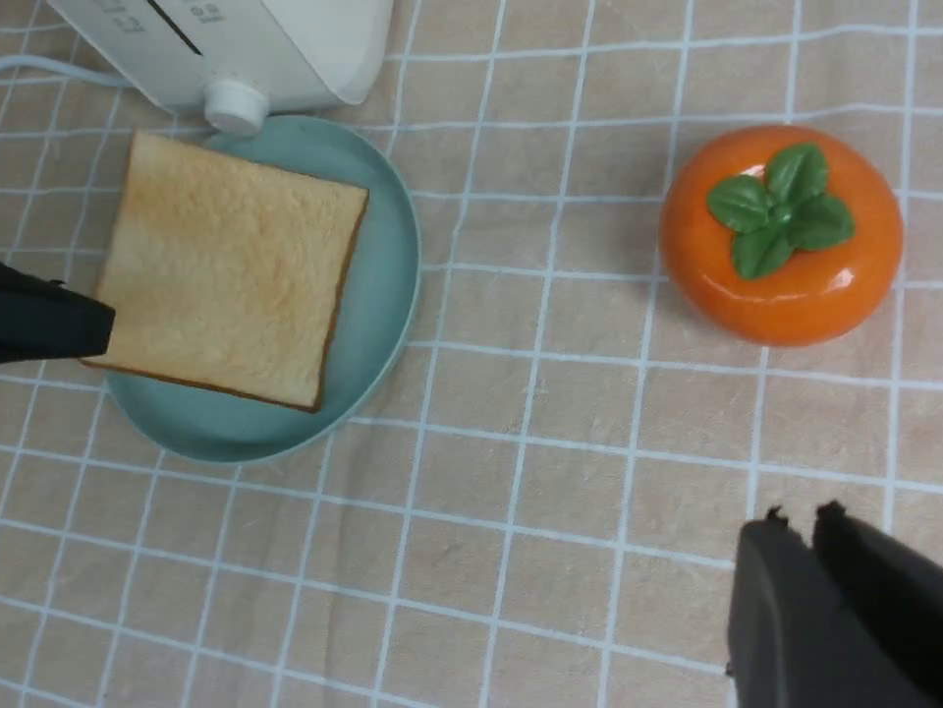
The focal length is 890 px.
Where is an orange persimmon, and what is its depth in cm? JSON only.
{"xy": [787, 276], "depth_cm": 32.9}
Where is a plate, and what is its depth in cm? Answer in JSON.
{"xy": [210, 426], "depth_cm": 46.2}
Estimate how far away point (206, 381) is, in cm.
42.3
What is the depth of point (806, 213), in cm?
33.0
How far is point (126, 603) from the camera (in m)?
0.461
